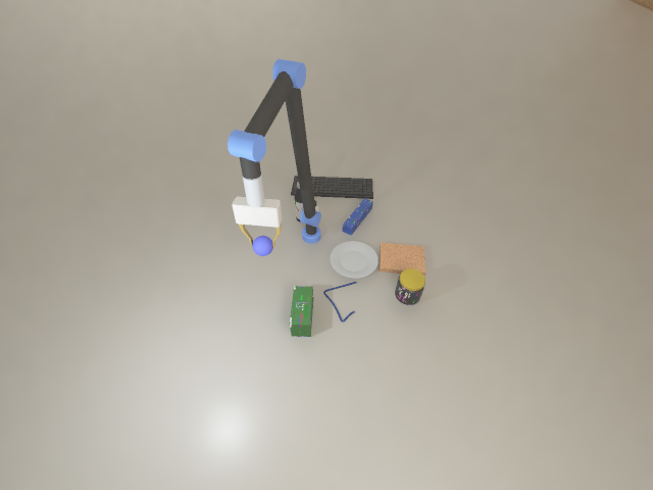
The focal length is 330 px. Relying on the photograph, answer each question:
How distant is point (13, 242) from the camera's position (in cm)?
126.7

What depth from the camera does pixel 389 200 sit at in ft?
4.698

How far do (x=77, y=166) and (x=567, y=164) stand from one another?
2369 millimetres

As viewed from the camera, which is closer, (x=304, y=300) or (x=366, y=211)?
(x=304, y=300)

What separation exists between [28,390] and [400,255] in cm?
116.9

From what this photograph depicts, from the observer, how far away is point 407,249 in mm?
1215

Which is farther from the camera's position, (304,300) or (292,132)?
(304,300)

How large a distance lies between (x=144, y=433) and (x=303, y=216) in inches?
30.26

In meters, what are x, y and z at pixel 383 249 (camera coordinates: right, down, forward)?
(0.207, 0.017, 1.215)

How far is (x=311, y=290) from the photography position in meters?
1.030

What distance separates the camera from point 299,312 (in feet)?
3.203

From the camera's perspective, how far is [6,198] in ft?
4.730

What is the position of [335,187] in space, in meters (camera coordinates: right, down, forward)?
(0.038, -0.254, 1.466)

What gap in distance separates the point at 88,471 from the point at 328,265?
83.2 centimetres

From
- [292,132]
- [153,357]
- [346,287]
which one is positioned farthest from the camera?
[346,287]

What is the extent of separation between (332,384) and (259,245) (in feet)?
1.402

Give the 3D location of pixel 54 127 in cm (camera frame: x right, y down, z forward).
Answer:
(-151.8, -65.8, 185.7)

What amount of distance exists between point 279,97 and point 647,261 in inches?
55.25

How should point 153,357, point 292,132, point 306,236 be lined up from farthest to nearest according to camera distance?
1. point 306,236
2. point 153,357
3. point 292,132

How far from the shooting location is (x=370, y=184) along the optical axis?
1486 millimetres

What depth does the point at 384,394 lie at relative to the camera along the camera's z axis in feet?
2.930

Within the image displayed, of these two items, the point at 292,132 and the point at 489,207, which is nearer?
the point at 292,132

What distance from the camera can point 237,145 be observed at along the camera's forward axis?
2.234ft
